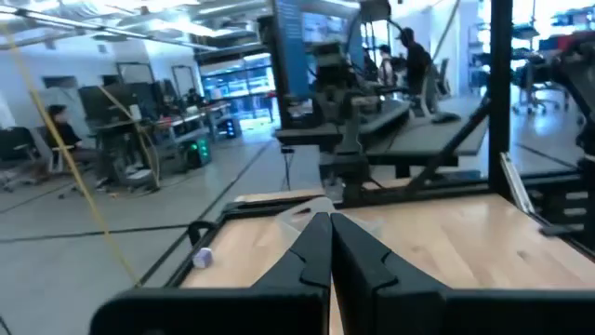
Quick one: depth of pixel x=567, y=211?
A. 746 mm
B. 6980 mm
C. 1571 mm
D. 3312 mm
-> A
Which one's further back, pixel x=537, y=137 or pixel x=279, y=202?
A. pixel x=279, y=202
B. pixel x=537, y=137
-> B
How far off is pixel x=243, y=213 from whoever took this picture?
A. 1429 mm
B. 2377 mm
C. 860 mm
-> C
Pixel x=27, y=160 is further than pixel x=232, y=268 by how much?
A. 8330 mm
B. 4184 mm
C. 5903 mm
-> B
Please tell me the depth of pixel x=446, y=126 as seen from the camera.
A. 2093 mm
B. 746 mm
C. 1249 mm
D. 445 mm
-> C
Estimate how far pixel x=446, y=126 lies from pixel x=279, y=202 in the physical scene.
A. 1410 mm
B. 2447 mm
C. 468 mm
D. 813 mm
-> D
